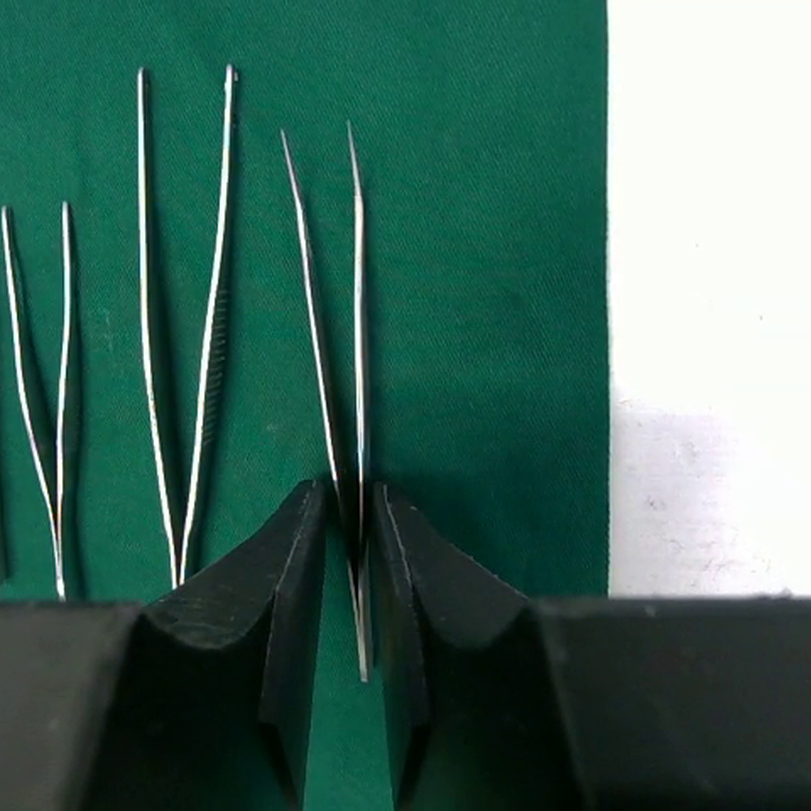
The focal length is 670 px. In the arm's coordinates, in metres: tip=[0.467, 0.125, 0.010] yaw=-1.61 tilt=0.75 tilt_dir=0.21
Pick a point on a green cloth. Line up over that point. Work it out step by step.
Green cloth: at (472, 102)
Going straight down, the gripper lands at: (338, 485)
Error right in the image ≈ 0.028 m
Error up in the image ≈ 0.081 m
Image right, in the arm's axes = (cos(yaw), sin(yaw)) = (cos(-1.61), sin(-1.61)) = (-0.039, -0.999)
Image up, in the arm's axes = (-sin(yaw), cos(yaw)) = (0.999, -0.039)
Move = error right × image right + error up × image up = 0.028 × (-0.039, -0.999) + 0.081 × (0.999, -0.039) = (0.080, -0.031) m
Goal = tip + move = (0.467, 0.125) + (0.080, -0.031) = (0.547, 0.094) m
Length of the move = √(0.080² + (-0.031)²) = 0.086 m
Lined up already (within 0.02 m)? 0.086 ≥ 0.02, so no
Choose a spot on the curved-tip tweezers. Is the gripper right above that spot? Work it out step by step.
Curved-tip tweezers: at (54, 451)
Going straight down, the gripper lands at: (338, 485)
Error right in the image ≈ -0.073 m
Error up in the image ≈ 0.003 m
Image right, in the arm's axes = (cos(yaw), sin(yaw)) = (cos(-1.61), sin(-1.61)) = (-0.039, -0.999)
Image up, in the arm's axes = (-sin(yaw), cos(yaw)) = (0.999, -0.039)
Move = error right × image right + error up × image up = -0.073 × (-0.039, -0.999) + 0.003 × (0.999, -0.039) = (0.006, 0.073) m
Goal = tip + move = (0.467, 0.125) + (0.006, 0.073) = (0.473, 0.198) m
Length of the move = √(0.006² + 0.073²) = 0.073 m
Lined up (within 0.02 m)? 0.073 ≥ 0.02, so no
